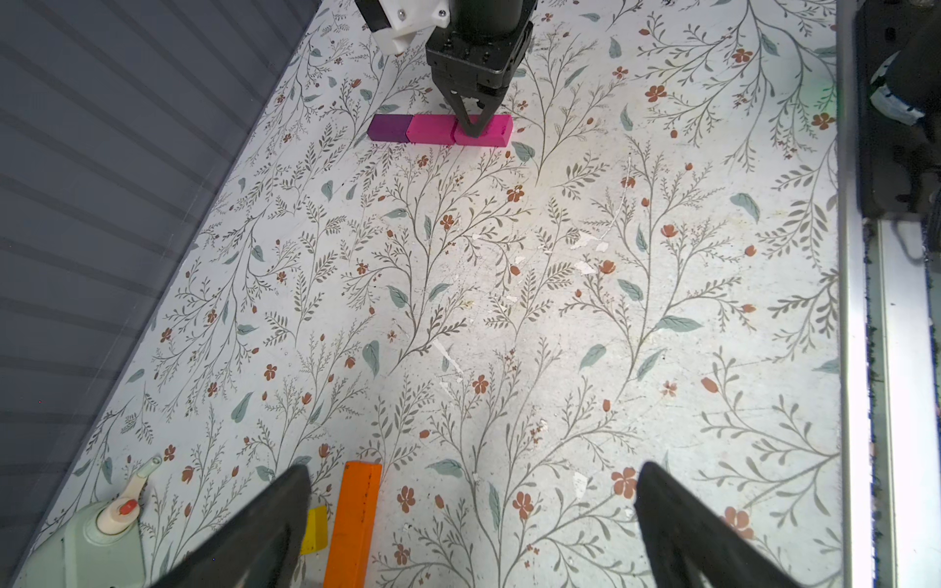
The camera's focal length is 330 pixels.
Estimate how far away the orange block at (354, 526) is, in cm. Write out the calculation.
Actual size ≈ 3.1 cm
Edges: (334, 523), (372, 529)
Size in the image = sqrt((372 - 334)^2 + (529 - 523)^2) = 38 px
Distance = focal length * actual size / size in the image = 330 * 3.1 / 38 = 26.9 cm
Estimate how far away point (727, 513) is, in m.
0.21
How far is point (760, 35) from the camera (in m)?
0.31
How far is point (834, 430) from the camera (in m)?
0.20
